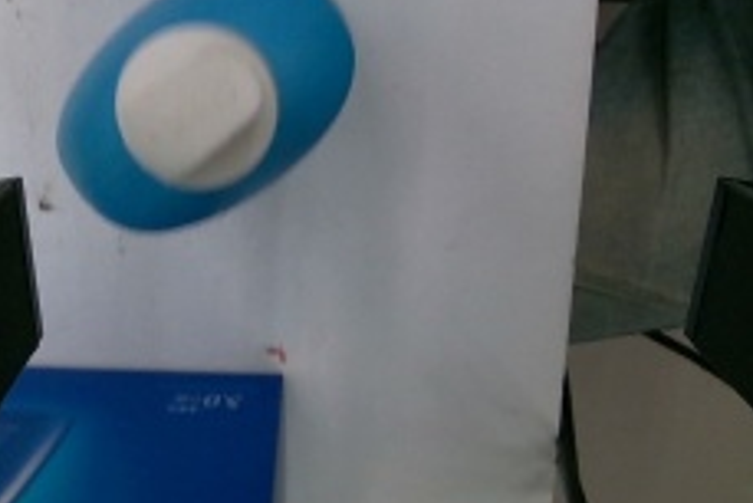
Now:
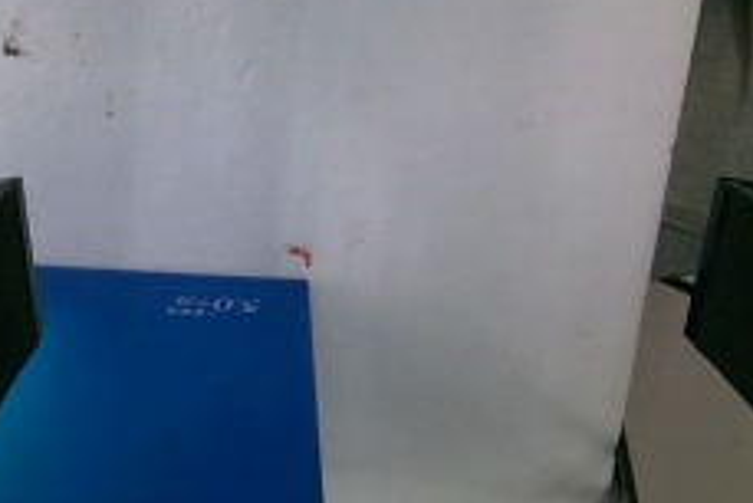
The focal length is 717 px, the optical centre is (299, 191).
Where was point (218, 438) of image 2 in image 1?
out of view
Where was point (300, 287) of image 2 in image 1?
[276, 380]
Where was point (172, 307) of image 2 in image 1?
[172, 405]
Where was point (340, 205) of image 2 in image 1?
[305, 314]
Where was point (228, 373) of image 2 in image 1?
[209, 461]
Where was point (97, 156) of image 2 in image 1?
[112, 282]
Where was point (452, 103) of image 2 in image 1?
[389, 232]
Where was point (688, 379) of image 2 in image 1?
[700, 413]
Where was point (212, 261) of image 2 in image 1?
[206, 360]
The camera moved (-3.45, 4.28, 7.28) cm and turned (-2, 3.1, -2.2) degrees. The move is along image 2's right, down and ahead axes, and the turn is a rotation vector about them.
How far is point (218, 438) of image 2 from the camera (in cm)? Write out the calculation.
In image 1: out of view, so can't triangulate
Depth by eye ≈ 18.8 cm
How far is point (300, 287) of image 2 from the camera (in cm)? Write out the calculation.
In image 1: (276, 380)
Lens distortion: small
With the camera's turn undone = (276, 380) rotated by (2, -3.1, 2.2) degrees = (231, 352)
Parallax in x = 231 - 300 = -69 px
Pixels from centre = 231 - 299 = -68 px
Depth = (focal length · move right - pixels from centre · move ahead) / parallax = (717 · (-3.45) - (-68) · 7.28) / (-69) = (-2473.65 - (-495.04)) / (-69) = -1978.61 / (-69) = 28.7 cm
